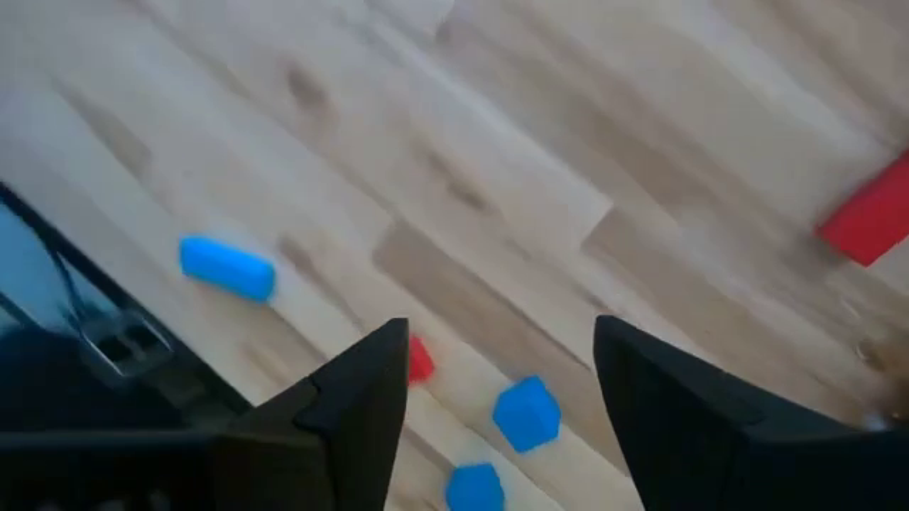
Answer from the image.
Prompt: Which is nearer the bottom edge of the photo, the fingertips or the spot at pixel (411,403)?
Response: The spot at pixel (411,403)

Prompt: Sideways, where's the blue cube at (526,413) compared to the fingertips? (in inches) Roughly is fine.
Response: Right 1 inch

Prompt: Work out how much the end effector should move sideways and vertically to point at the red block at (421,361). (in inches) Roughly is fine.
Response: Left 2 inches / down 5 inches

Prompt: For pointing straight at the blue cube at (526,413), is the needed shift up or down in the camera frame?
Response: Down

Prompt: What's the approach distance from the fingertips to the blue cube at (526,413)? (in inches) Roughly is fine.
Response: 5 inches

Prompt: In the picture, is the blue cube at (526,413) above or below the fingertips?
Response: Below

